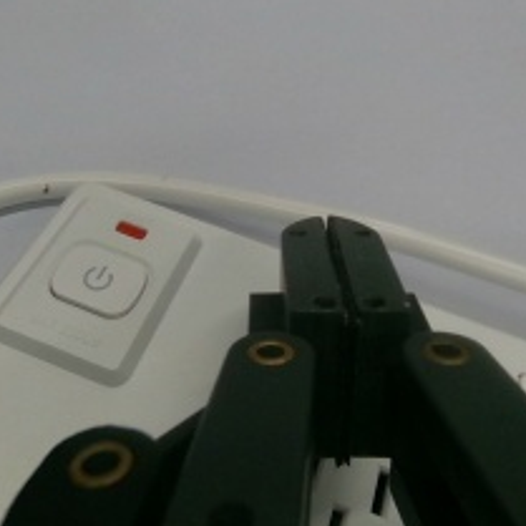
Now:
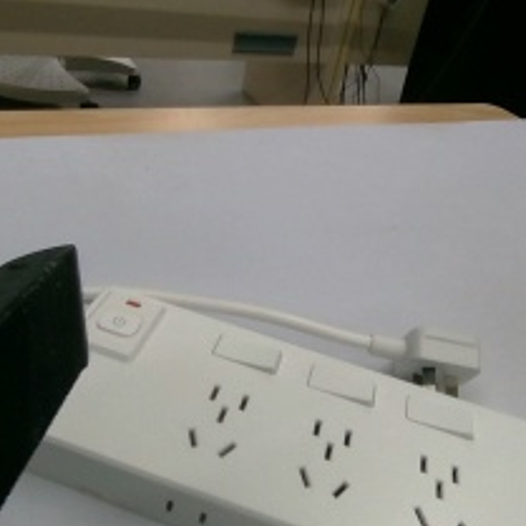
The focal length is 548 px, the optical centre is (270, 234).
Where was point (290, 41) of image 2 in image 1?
out of view
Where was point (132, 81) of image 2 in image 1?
out of view
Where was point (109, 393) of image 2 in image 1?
hidden
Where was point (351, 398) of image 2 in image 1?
out of view
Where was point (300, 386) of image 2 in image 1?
hidden
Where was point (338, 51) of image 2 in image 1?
out of view
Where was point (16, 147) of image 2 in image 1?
out of view
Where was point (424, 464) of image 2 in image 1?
out of view
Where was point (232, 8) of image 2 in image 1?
out of view
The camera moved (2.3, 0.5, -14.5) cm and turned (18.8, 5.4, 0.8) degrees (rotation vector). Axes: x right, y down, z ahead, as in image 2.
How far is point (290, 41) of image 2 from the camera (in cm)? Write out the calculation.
Match in image 1: out of view, so can't triangulate
Depth ~ 162.4 cm
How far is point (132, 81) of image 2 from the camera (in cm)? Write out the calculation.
Match in image 1: out of view, so can't triangulate
Depth ~ 208.5 cm
